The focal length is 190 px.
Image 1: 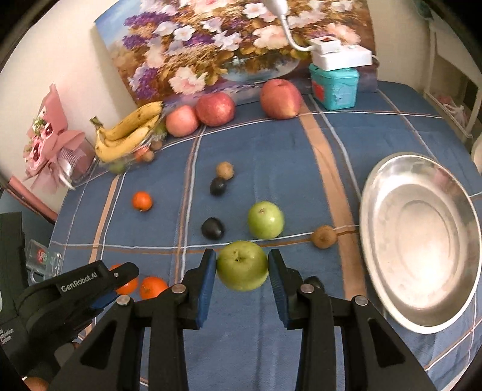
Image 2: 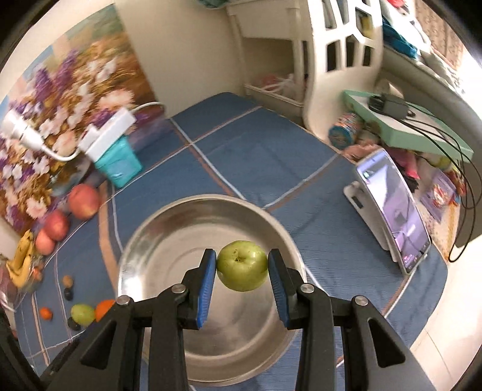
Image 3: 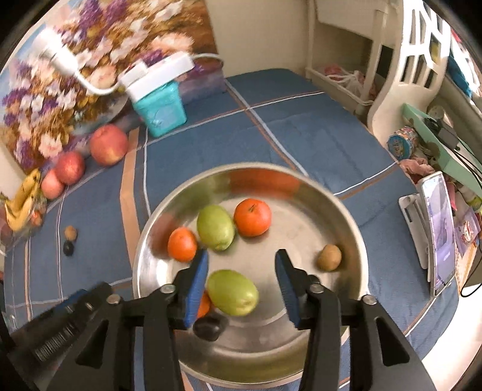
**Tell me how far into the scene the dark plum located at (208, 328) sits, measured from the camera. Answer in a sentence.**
Along the camera's viewing axis, the dark plum located at (208, 328) is 143 mm out.

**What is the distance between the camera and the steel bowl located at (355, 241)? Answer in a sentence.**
Relative to the camera, the steel bowl located at (355, 241) sits at a depth of 153 mm.

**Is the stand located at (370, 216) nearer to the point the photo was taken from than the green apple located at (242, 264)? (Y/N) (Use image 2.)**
N

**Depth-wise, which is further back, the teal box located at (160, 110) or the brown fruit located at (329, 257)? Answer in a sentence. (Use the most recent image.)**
Between the teal box located at (160, 110) and the brown fruit located at (329, 257), the more distant from the lens is the teal box.

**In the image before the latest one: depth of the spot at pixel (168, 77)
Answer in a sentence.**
The distance from the camera to the spot at pixel (168, 77) is 369 mm.

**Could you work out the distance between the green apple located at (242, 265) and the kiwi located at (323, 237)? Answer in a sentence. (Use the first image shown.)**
As the crow flies, the green apple located at (242, 265) to the kiwi located at (323, 237) is 108 mm.

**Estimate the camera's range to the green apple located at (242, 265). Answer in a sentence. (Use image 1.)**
The range from the camera to the green apple located at (242, 265) is 111 mm.

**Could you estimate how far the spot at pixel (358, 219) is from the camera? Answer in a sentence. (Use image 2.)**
The spot at pixel (358, 219) sits 216 mm from the camera.

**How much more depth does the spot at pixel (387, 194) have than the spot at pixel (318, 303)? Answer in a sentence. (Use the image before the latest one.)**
The extra depth of the spot at pixel (387, 194) over the spot at pixel (318, 303) is 112 mm.

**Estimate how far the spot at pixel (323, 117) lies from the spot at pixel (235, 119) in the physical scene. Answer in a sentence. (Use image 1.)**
A string stretched from the spot at pixel (235, 119) to the spot at pixel (323, 117) would measure 173 mm.

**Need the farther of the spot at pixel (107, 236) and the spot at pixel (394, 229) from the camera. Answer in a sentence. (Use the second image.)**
Comparing the spot at pixel (394, 229) and the spot at pixel (107, 236), the more distant object is the spot at pixel (107, 236).

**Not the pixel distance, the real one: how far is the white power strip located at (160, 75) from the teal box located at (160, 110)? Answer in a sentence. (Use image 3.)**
Measured point to point, the white power strip located at (160, 75) and the teal box located at (160, 110) are 62 mm apart.

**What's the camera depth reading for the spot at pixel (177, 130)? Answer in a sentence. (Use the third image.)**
The depth of the spot at pixel (177, 130) is 299 mm.

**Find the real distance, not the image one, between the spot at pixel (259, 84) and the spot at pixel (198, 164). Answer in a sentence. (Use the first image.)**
The actual distance between the spot at pixel (259, 84) and the spot at pixel (198, 164) is close to 221 mm.

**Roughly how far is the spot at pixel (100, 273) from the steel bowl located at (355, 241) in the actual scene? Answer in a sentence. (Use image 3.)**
The estimated distance from the steel bowl located at (355, 241) to the spot at pixel (100, 273) is 320 mm.

